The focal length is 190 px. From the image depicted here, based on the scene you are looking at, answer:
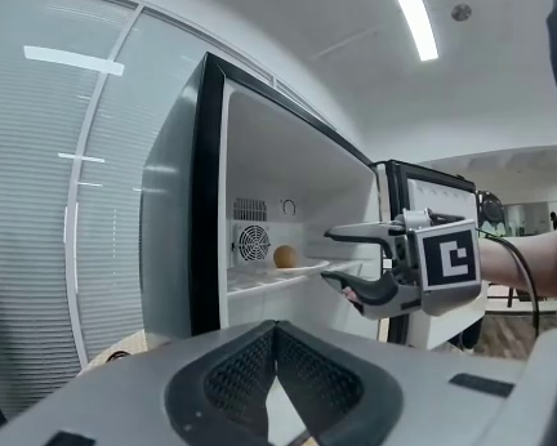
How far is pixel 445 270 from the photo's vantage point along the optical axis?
14.1 centimetres

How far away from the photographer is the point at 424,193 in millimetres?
408

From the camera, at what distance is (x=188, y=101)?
0.493 feet

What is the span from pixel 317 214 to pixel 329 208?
3.8cm

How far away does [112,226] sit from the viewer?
628mm

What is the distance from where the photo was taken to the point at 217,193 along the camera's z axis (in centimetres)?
13.7

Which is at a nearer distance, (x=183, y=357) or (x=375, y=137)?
(x=183, y=357)

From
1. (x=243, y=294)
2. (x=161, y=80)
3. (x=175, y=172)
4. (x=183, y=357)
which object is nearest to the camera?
(x=183, y=357)

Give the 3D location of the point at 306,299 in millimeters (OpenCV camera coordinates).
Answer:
(78, 213, 518)

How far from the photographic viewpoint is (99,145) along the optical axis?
1.929 feet

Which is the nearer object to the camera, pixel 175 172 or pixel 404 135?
pixel 175 172

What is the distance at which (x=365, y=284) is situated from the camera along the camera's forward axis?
0.655ft

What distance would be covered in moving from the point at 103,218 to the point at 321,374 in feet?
2.903

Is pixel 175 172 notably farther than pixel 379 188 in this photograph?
No

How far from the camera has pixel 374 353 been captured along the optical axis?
6.8 cm

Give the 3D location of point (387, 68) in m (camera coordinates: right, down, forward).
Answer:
(1.593, -2.224, 2.215)

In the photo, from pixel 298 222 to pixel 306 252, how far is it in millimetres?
84

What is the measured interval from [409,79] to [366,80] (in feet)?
2.251

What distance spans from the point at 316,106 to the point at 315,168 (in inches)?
79.19

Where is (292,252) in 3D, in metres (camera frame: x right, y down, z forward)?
(0.023, 0.048, 0.320)

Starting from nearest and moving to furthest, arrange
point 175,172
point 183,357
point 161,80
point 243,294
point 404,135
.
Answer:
point 183,357 < point 175,172 < point 243,294 < point 161,80 < point 404,135

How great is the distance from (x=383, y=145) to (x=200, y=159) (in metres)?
3.432

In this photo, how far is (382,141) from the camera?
283.9 cm
